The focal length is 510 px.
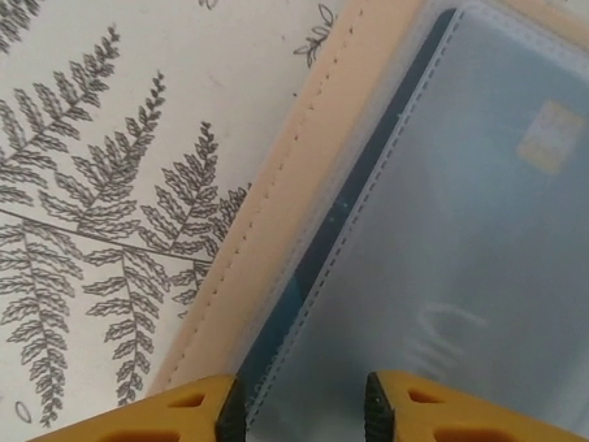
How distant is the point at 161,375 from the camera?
0.352 feet

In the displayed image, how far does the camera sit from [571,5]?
91mm

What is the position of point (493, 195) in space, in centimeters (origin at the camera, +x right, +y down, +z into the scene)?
(3.6, -0.5, 9.2)

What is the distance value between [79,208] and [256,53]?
0.155 feet

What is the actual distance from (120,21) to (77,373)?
0.07 meters

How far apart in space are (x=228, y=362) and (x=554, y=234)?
67mm

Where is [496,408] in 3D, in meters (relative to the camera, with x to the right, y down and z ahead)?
(0.030, 0.028, 0.075)

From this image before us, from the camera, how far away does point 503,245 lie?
3.69 inches

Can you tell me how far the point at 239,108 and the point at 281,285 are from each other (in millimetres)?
35

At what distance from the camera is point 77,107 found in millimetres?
101

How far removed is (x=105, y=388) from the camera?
10.9 cm

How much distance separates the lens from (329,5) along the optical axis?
9.5cm

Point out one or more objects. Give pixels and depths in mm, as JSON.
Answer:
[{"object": "pale blue card", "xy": [510, 239], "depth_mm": 94}, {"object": "card holder", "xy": [315, 135], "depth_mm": 94}]

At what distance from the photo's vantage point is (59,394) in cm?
11.0

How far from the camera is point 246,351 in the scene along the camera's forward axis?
103mm
